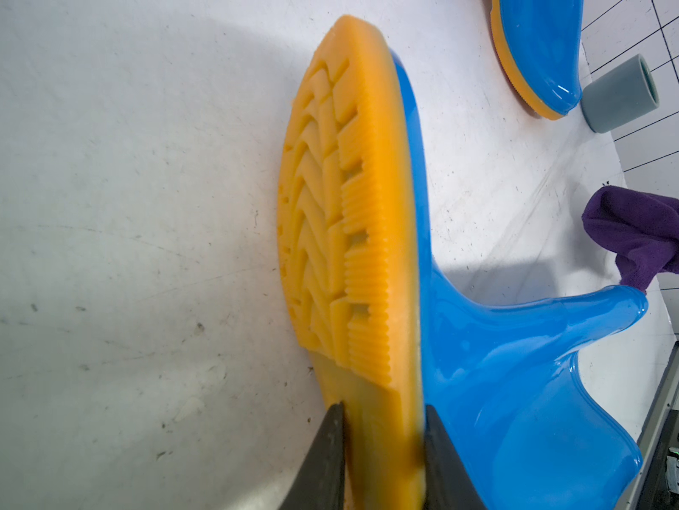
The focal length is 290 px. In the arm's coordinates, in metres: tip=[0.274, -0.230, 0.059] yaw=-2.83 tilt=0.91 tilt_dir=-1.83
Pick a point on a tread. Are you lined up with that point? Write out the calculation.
Tread: pixel (329, 211)
Where the gripper would land if lowered straight down: (314, 395)
Error right in the image ≈ -0.029 m, ignoring height (the point only appears right of the landing spot because of the viewpoint)
Error up in the image ≈ 0.053 m
Image right, in the arm's axes = (cos(yaw), sin(yaw)) = (cos(-2.83), sin(-2.83)) = (-0.952, -0.307)
Image up, in the arm's axes = (-sin(yaw), cos(yaw)) = (0.307, -0.952)
Move = error right × image right + error up × image up = -0.029 × (-0.952, -0.307) + 0.053 × (0.307, -0.952) = (0.044, -0.042) m
Goal = tip + move = (0.274, -0.230) + (0.044, -0.042) = (0.318, -0.272) m
Length of the move = √(0.044² + (-0.042)²) = 0.061 m
Lined up (within 0.02 m)? 0.061 ≥ 0.02, so no
